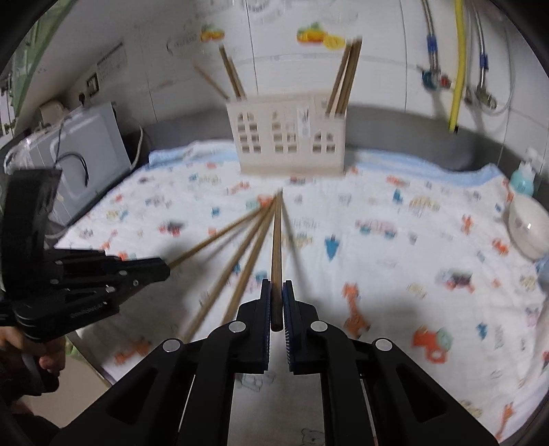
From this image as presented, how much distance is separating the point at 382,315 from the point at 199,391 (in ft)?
0.536

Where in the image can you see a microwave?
(82, 161)

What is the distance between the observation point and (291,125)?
0.292m

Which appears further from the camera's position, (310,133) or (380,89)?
(380,89)

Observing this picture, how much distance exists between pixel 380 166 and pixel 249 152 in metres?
0.253

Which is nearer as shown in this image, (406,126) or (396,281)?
(396,281)

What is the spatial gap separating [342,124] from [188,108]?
16.05 inches

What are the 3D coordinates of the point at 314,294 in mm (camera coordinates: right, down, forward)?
(37, 55, 184)

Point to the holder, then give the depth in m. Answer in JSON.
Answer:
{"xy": [288, 137], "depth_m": 0.307}

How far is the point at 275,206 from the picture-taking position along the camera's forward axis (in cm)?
27.9

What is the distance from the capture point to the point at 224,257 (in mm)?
230

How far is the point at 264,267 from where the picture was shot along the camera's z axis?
0.213m

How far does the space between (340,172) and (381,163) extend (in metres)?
0.120

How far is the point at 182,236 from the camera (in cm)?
26.5

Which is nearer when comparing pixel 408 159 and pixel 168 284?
pixel 168 284

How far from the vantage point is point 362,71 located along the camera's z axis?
12.16 inches

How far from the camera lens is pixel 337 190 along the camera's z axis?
0.306 metres

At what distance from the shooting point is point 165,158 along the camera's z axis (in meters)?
0.500

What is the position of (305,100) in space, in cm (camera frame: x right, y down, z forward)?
(4.5, -19.1, 25.8)
